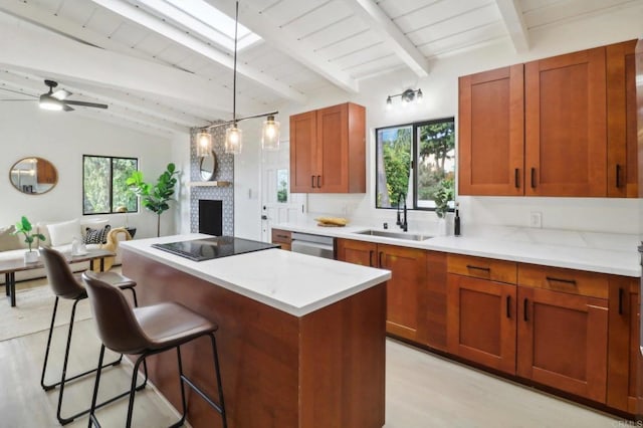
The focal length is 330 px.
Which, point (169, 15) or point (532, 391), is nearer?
point (532, 391)

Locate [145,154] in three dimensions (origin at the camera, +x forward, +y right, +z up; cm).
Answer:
(722, -382, 130)

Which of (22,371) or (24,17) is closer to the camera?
(22,371)

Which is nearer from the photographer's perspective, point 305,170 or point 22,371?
point 22,371

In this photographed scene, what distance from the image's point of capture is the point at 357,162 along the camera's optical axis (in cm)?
368

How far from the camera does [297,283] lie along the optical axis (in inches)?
60.4

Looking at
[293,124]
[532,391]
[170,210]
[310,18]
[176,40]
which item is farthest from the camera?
[170,210]

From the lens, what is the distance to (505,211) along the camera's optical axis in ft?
9.32

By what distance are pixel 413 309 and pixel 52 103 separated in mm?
4697

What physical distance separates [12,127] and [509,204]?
7.41 meters

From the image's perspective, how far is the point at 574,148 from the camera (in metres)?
2.23

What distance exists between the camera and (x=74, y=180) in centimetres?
627

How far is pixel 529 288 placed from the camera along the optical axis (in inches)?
85.0

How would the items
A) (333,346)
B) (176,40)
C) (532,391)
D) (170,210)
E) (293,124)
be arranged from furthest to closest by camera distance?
(170,210) → (293,124) → (176,40) → (532,391) → (333,346)

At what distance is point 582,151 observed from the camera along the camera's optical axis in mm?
2199

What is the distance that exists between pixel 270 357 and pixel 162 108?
18.5 ft

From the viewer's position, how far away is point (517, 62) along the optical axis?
9.04 feet

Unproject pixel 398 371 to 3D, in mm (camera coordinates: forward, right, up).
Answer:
(2498, 577, -1180)

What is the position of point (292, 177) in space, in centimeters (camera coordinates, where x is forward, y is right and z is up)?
(413, -36, 46)

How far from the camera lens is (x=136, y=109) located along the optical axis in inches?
226

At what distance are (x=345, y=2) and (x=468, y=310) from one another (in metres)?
2.40

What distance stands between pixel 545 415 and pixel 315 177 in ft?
9.28

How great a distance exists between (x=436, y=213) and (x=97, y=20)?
3.90 meters
